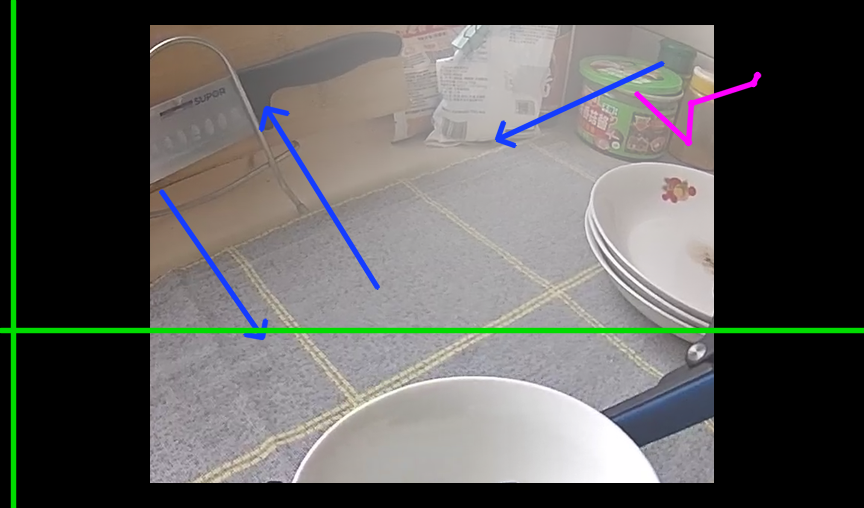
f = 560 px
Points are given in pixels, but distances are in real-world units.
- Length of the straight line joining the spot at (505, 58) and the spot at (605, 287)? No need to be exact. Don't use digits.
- two hundred thirty-three millimetres
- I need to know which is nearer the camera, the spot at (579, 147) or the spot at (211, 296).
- the spot at (211, 296)
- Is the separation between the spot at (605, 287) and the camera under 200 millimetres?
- no
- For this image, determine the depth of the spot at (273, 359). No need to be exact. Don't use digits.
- two hundred ninety-two millimetres
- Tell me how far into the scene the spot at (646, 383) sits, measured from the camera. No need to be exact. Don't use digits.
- two hundred ninety-four millimetres
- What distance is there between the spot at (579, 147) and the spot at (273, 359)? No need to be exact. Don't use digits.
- three hundred sixty-four millimetres
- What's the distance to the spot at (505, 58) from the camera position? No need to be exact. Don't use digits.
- four hundred seventy-four millimetres
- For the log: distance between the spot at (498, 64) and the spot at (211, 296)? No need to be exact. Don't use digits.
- three hundred thirteen millimetres
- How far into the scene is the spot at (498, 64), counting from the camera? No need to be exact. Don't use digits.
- four hundred seventy-five millimetres
